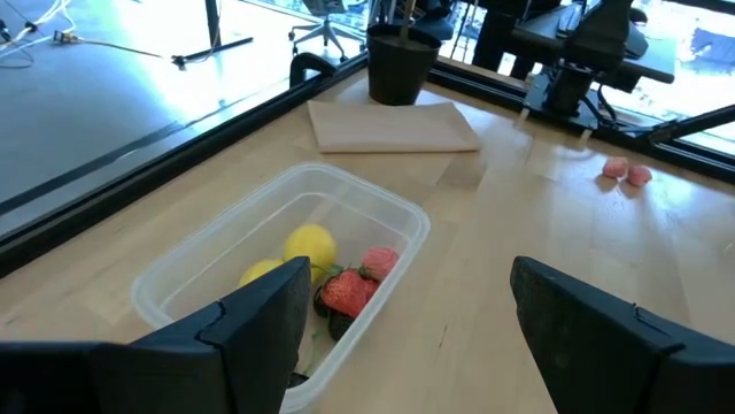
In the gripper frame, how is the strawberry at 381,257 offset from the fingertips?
0.002 m to the left, 0.074 m down and 0.158 m forward
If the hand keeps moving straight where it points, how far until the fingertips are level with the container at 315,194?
0.199 m
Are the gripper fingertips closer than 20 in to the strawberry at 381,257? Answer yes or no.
Yes
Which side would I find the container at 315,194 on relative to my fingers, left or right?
Left
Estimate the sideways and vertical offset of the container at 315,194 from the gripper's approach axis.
0.057 m to the left and 0.038 m down
